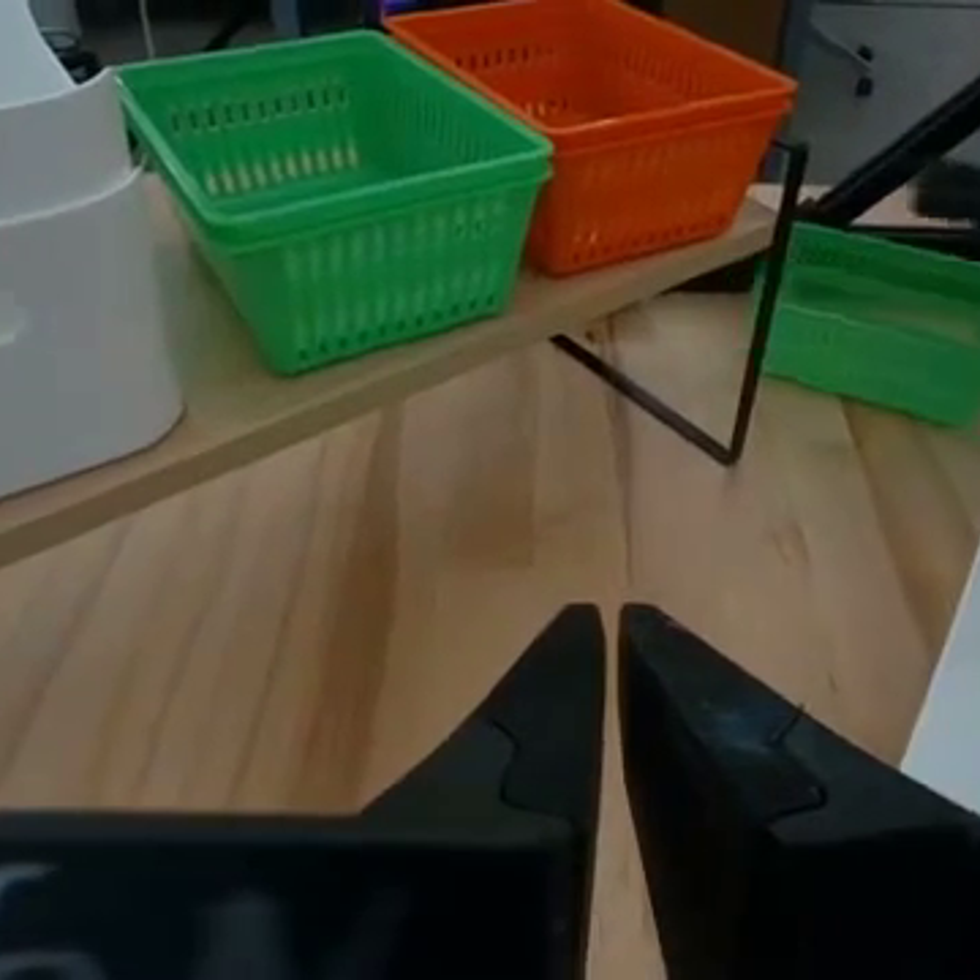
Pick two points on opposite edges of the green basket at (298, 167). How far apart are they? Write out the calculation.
Physical size ≈ 11.3 cm
Edges: (189, 226), (529, 130)
Apparent size = √((529 − 189)² + (226 − 130)²) = 353 px
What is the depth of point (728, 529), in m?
0.458
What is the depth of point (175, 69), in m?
0.345
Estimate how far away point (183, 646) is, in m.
0.394
